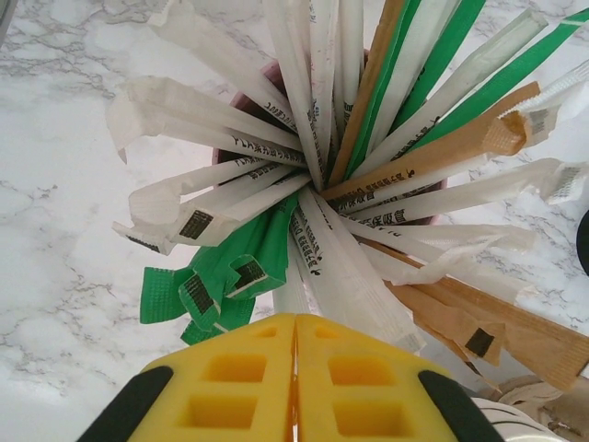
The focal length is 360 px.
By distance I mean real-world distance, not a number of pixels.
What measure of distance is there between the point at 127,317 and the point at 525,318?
28.3 cm

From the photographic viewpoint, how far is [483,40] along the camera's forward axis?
333 millimetres

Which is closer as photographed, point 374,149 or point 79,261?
point 374,149

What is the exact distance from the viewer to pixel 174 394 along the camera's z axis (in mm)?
56

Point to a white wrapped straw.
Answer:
(293, 282)

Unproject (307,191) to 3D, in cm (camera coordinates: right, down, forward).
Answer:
(0.7, -1.4, 18.4)

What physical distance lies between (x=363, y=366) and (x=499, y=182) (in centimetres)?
9.0

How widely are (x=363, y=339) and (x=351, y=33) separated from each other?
0.374 ft

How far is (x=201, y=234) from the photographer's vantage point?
10.6 centimetres

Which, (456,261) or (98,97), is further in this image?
(98,97)

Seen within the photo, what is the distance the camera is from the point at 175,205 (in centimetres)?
10.2

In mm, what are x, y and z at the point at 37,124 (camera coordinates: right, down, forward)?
(-212, -78, 295)

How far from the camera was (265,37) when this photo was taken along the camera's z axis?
31.5 cm

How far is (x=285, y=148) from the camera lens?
0.173m

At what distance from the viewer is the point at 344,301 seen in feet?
0.385

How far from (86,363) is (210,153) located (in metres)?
0.198

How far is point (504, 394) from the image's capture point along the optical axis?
0.277 metres

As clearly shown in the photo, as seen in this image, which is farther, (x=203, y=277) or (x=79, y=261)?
(x=79, y=261)
